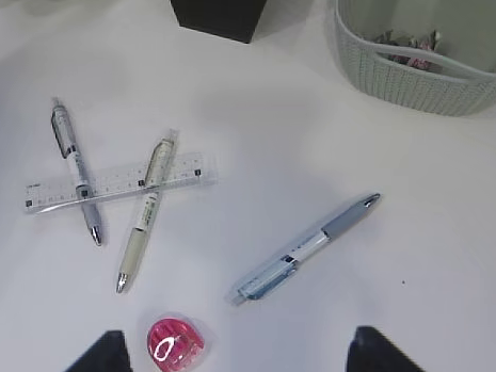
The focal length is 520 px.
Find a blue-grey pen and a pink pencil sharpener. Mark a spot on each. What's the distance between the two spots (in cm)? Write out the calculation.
Blue-grey pen: at (284, 269), depth: about 41.4 cm
Pink pencil sharpener: at (175, 343), depth: about 40.2 cm
Offset across the image: about 10.2 cm
Depth offset = 41.4 - 40.2 = 1.2 cm
Distance = sqrt(offset across the image^2 + depth offset^2) = sqrt(10.2^2 + 1.2^2) = 10.3 cm
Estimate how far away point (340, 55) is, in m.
0.428
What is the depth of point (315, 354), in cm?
40.4
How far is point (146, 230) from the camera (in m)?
0.442
